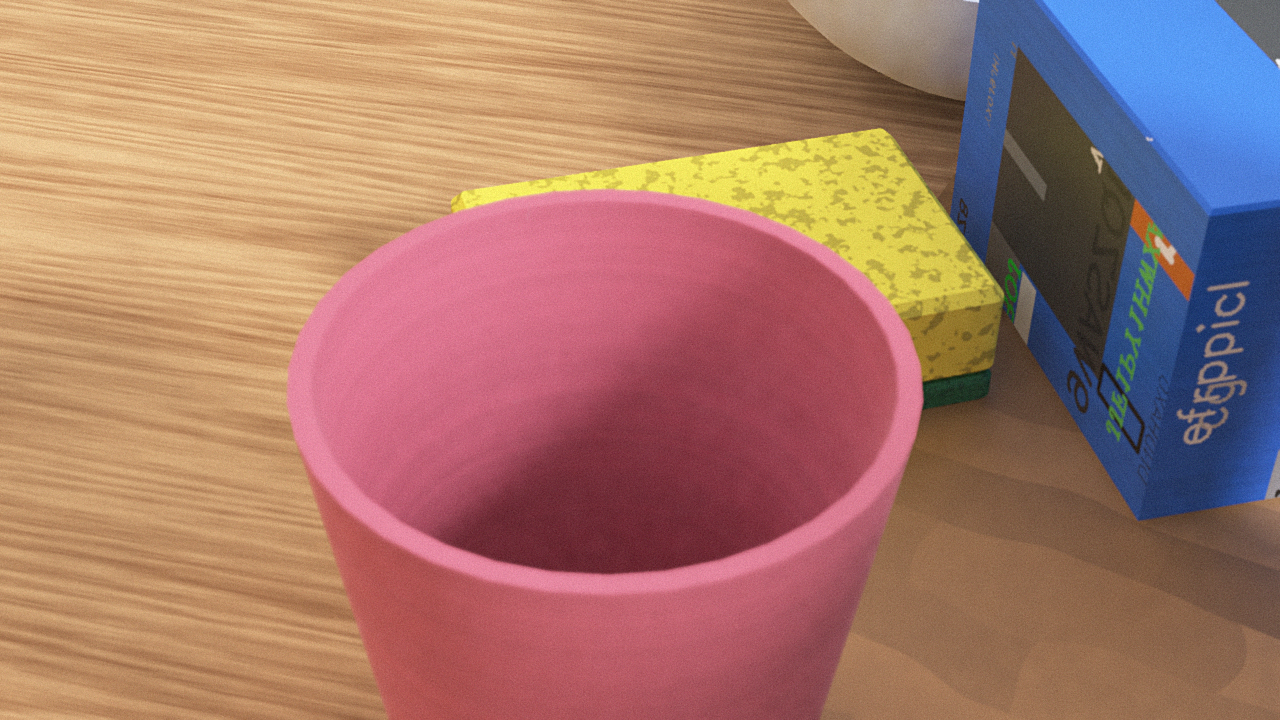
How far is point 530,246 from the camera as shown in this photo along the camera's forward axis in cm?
28.0

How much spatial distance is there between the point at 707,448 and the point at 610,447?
15mm

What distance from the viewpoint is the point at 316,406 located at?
247 mm

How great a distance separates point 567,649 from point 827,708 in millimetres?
96

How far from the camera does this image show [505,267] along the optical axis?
28.0 centimetres

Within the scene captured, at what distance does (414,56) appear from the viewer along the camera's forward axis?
0.468 meters

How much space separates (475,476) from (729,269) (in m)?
0.049

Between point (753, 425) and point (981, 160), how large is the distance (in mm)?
126

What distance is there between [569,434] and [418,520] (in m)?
0.027

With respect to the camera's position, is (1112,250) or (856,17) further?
(856,17)

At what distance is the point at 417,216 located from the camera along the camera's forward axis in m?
0.417

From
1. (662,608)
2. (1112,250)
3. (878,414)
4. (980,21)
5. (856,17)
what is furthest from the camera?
(856,17)

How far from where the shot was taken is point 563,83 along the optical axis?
1.506 ft

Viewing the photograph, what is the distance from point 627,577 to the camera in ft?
0.727

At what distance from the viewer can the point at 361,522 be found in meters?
0.228

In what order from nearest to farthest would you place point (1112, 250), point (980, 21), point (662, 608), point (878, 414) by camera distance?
point (662, 608) < point (878, 414) < point (1112, 250) < point (980, 21)

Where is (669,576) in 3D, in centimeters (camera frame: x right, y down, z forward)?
(0.3, 2.4, 22.2)

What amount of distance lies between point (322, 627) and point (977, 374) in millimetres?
128

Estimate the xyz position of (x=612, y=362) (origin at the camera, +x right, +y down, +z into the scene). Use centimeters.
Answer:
(-0.4, 0.0, 29.2)

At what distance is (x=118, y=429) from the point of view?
36.3 cm

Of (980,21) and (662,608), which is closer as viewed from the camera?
(662,608)

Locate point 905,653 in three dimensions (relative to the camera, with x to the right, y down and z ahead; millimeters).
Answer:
(43, 47, 322)

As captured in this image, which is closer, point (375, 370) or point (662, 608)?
point (662, 608)
